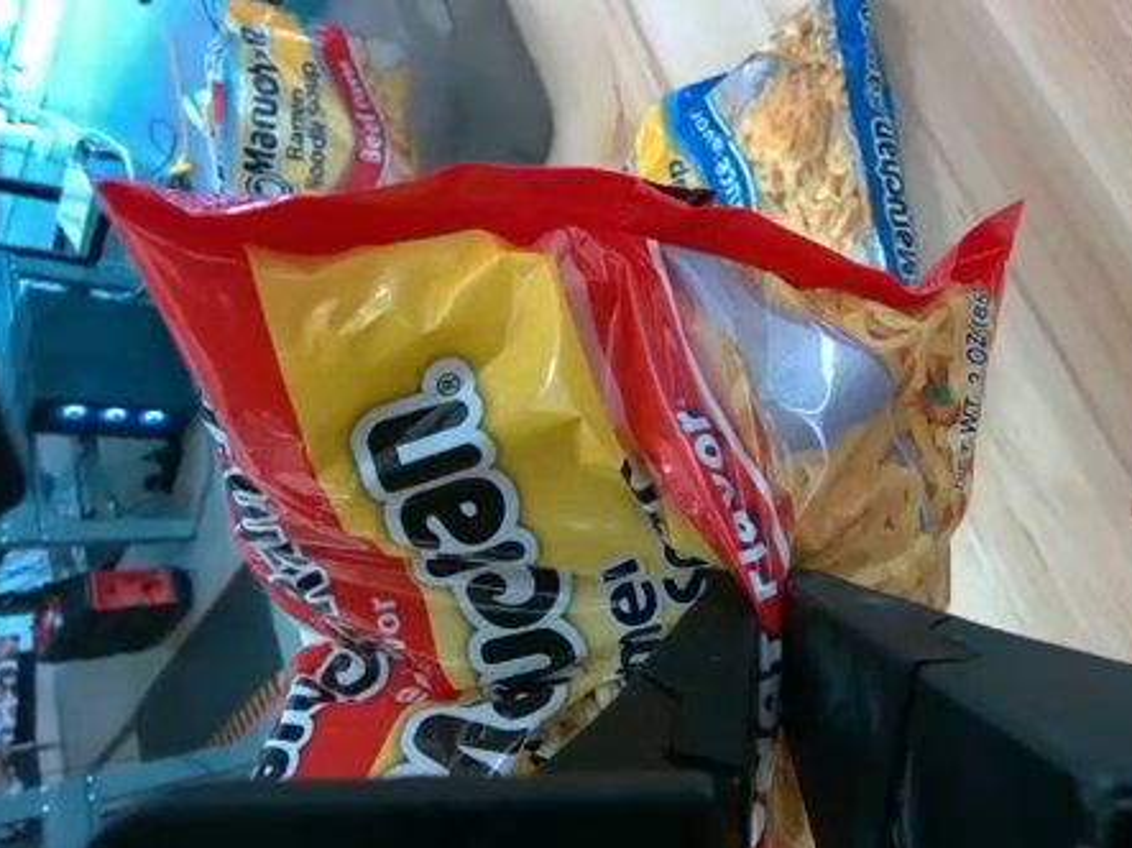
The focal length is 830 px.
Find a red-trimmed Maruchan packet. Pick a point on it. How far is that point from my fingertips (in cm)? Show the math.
Where the fingertips would meet: at (764, 612), depth: about 11.0 cm
Red-trimmed Maruchan packet: at (568, 392), depth: about 9.8 cm
Forward = object depth - fingertip depth = 9.8 - 11.0 = -1.2 cm
Right of the fingertips: about -2.4 cm
Down from the fingertips: about -2.8 cm
Distance = sqrt(forward^2 + right^2 + down^2) = sqrt((-1.2)^2 + (-2.4)^2 + (-2.8)^2) = 3.9 cm
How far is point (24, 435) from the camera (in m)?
2.410
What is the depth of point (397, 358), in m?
0.099
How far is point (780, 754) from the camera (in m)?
0.091
